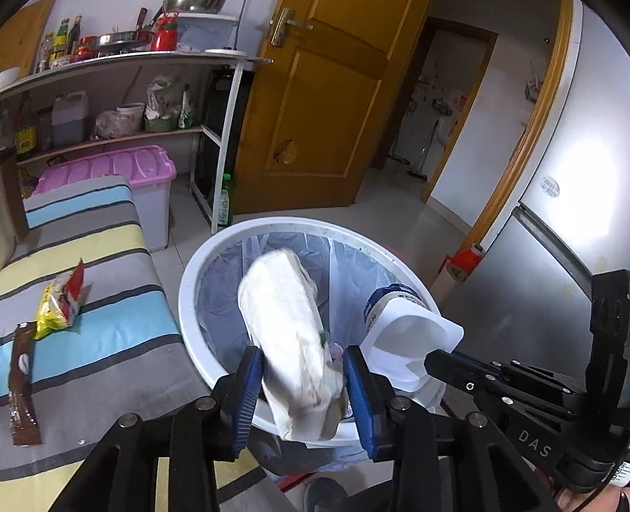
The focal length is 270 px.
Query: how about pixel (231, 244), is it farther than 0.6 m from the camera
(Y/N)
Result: N
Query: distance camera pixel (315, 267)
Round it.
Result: 0.34 m
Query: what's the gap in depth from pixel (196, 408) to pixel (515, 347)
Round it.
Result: 0.46 m
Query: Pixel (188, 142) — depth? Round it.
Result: 1.11 m
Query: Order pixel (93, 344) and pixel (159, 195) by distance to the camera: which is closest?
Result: pixel (93, 344)
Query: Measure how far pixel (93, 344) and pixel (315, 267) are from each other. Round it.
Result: 0.26 m
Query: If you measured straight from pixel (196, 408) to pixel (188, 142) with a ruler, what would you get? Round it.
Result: 1.34 m
